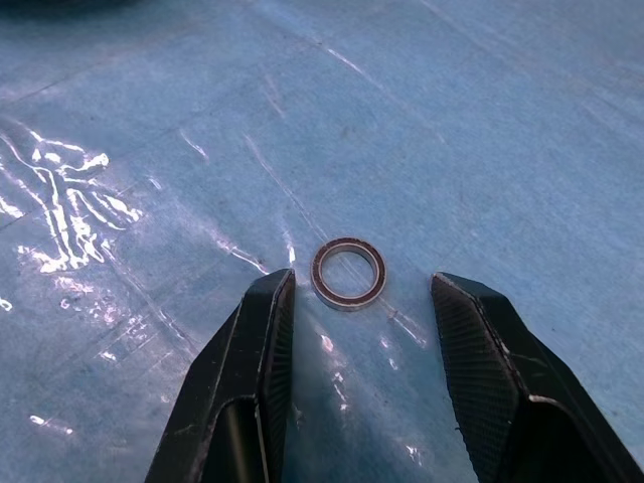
[request] How far is the surface at (610,162) from me, looking through this camera? Use millimetres. A rough figure will do. Leave out the unit.
[reply] 151
[request] How far is the surface at (617,265) from me, looking through this camera? Use millimetres. A rough figure will do. Leave out the unit.
[reply] 126
[request] How far is the surface at (533,72) from me, looking through this camera? Use millimetres. A rough figure will do. Leave out the unit.
[reply] 175
[request] How far is the surface at (498,332) from me, looking through this camera? Use millimetres. A rough figure will do. Leave out the unit.
[reply] 72
